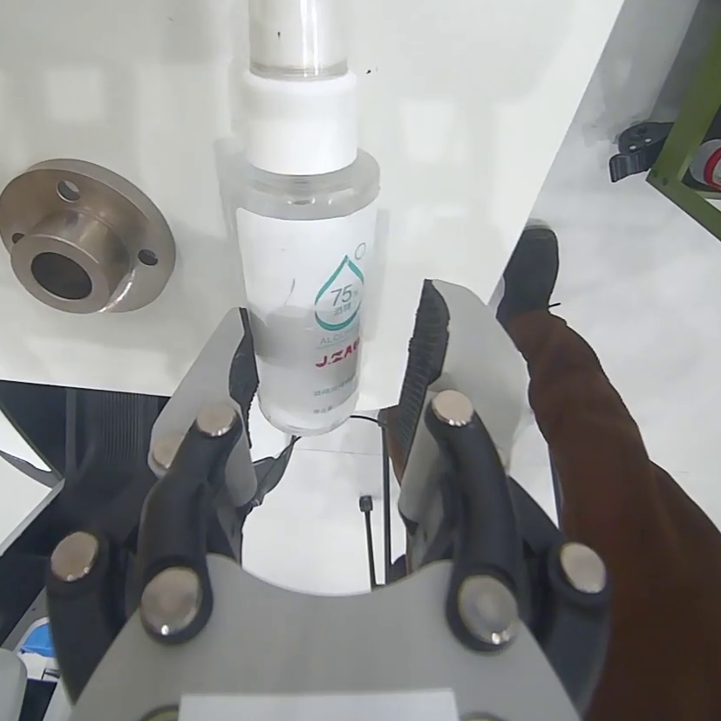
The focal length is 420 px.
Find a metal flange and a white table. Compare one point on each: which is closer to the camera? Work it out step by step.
Metal flange: at (85, 234), depth ≈ 12.3 cm
White table: at (57, 4), depth ≈ 9.9 cm
Depths: 9.9 < 12.3
Answer: white table
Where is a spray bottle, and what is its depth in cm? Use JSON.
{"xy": [302, 221], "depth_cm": 8.7}
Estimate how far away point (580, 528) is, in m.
0.483
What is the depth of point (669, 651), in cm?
33.6
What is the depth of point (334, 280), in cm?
10.3
